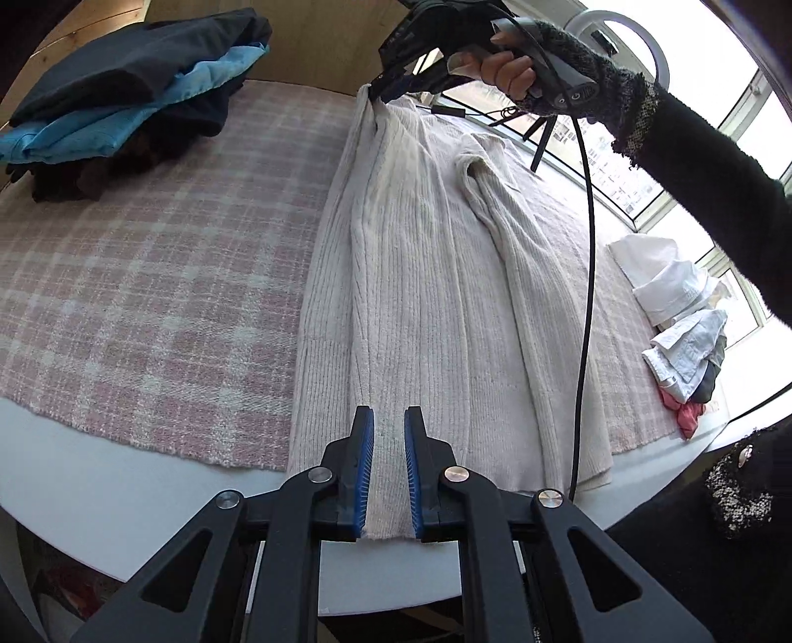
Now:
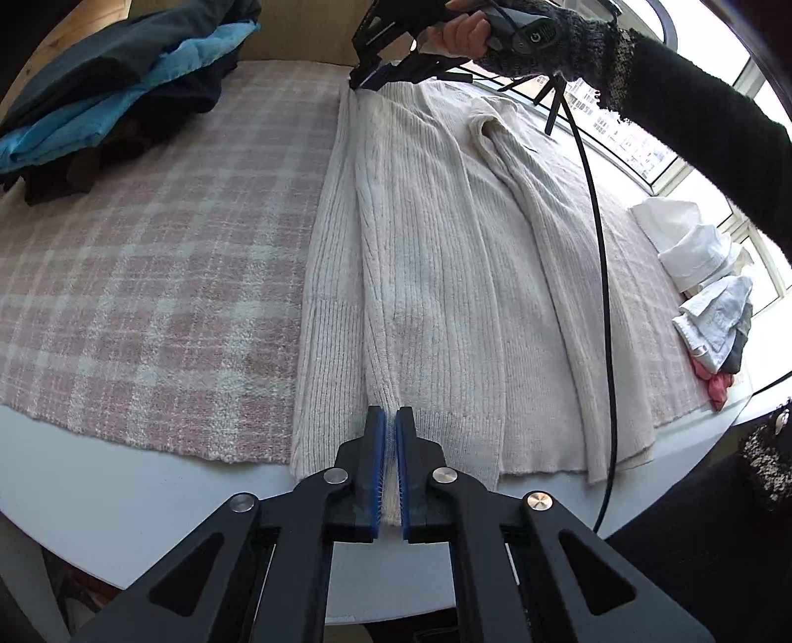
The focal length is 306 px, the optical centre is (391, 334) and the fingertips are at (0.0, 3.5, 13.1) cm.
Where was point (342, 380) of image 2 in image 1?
[329, 411]
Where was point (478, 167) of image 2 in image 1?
[461, 210]
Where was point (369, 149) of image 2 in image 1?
[368, 185]
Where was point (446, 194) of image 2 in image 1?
[430, 240]
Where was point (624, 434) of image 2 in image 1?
[583, 459]
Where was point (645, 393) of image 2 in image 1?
[604, 423]
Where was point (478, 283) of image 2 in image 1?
[451, 328]
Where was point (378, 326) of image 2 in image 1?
[364, 363]
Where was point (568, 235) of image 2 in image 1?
[539, 276]
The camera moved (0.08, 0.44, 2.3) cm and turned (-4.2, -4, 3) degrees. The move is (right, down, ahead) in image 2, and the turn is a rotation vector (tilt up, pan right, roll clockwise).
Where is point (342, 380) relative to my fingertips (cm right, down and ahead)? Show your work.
Same point in image 1: (329, 411)
Lens distortion: too large to triangulate
Depth ~ 13.4 cm
Right of the camera = (x - centre x) * depth / focal length = (342 - 391) * 13.4 / 306 = -2.1 cm
Down from the camera = (y - centre y) * depth / focal length = (380 - 334) * 13.4 / 306 = 2.0 cm
From the fingertips = (right, down, depth) - fingertips = (-2.1, 2.0, 13.4) - (0.0, 3.5, 13.1) = (-2.1, -1.5, 0.3) cm
Would closing now pinch that exact spot? maybe
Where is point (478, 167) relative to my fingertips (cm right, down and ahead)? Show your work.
Same point in image 1: (461, 210)
Lens distortion: too large to triangulate
Depth ~ 25.4 cm
Right of the camera ~ 8.4 cm
Down from the camera ~ -16.1 cm
From the fingertips = (right, down, depth) - fingertips = (8.4, -16.1, 25.4) - (0.0, 3.5, 13.1) = (8.4, -19.6, 12.3) cm
Would closing now pinch that exact spot? no
